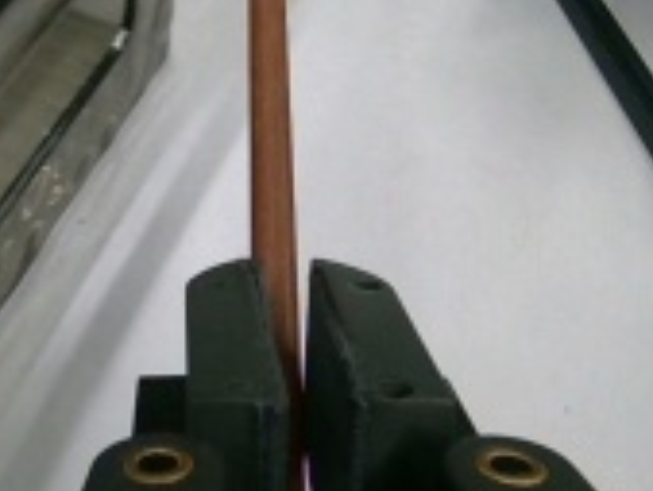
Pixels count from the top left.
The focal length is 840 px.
Find which of the point at 44,202 and the point at 241,195 lies farther from the camera. Use a full sentence.
As for the point at 44,202 and the point at 241,195, the farther away is the point at 241,195.

Depth reading at the point at 40,376? Use a full sentence.
In this image, the depth of the point at 40,376 is roughly 18 cm.

For my depth test, please say which of the point at 396,230 and the point at 260,473 is the farther object. Use a full sentence.
As for the point at 396,230 and the point at 260,473, the farther away is the point at 396,230.

which is deeper the point at 156,83 or the point at 148,291
Use a full sentence.
Of the point at 156,83 and the point at 148,291, the more remote from the camera is the point at 156,83.

Give the 3D distance separating the point at 44,202 and the point at 156,83. Use a full sentence.
The distance separating the point at 44,202 and the point at 156,83 is roughly 7 cm.

